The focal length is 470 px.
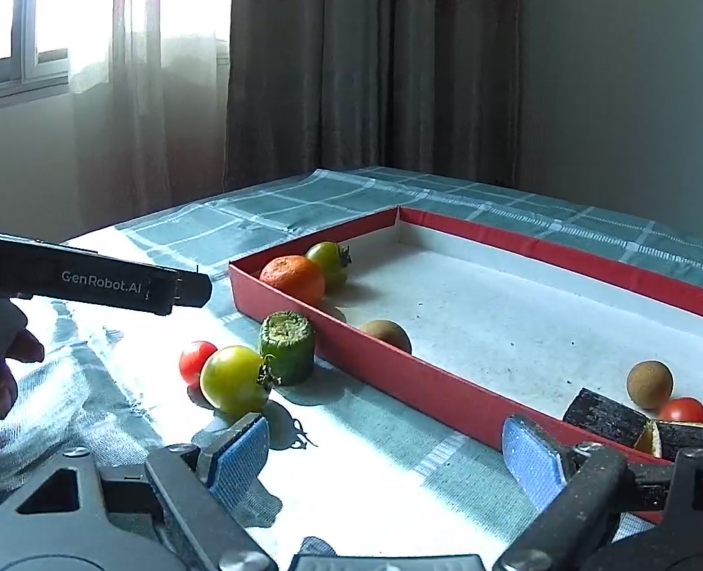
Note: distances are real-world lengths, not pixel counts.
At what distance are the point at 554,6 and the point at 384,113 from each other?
60.7 cm

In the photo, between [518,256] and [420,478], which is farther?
[518,256]

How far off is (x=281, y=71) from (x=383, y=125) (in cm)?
27.4

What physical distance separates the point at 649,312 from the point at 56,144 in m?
0.979

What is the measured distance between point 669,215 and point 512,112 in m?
0.542

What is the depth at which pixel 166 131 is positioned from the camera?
35.01 inches

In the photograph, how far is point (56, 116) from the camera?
0.772 meters

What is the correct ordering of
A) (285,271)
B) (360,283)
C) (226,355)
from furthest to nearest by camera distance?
(360,283), (285,271), (226,355)

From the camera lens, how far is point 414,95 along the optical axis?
106.2 cm

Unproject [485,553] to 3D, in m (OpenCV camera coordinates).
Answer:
(0.048, 0.097, 0.151)

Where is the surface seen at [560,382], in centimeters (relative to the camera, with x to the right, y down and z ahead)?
(11.5, 5.3, 24.4)

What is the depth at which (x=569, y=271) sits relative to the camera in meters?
0.338

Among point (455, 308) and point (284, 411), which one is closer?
point (284, 411)

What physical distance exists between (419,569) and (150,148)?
3.115 ft

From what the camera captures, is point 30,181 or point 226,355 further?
point 30,181

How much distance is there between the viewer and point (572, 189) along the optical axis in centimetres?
122.7

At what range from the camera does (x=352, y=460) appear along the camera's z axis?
0.660 feet

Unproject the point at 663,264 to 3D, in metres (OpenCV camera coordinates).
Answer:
(0.307, -0.024, 0.405)

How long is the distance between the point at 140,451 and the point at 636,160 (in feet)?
4.060

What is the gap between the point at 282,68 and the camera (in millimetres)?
968

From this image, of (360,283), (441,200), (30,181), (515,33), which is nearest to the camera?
(360,283)

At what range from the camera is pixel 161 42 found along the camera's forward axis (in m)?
0.819

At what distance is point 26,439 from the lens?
0.193m
